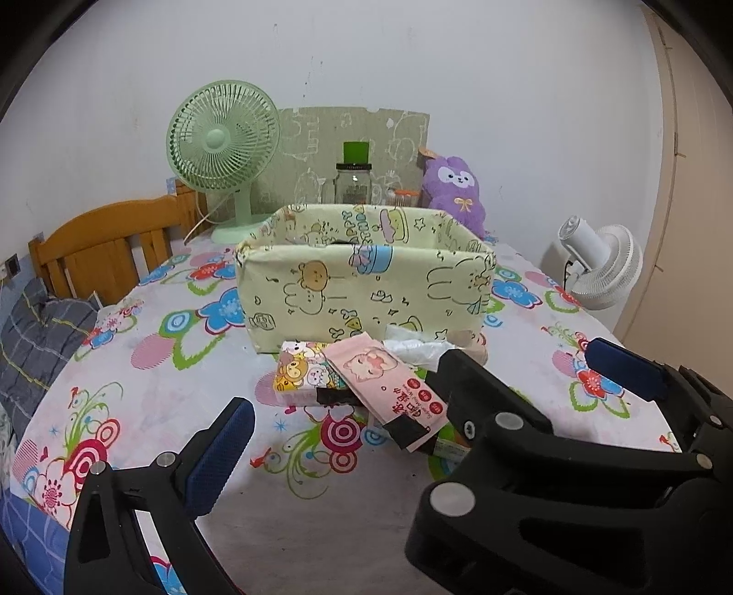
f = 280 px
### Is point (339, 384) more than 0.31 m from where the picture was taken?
no

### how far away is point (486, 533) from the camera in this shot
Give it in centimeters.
3 cm

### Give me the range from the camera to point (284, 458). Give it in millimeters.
154 mm

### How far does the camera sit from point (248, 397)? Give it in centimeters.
19 cm

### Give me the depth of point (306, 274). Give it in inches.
7 in

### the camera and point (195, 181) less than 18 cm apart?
no

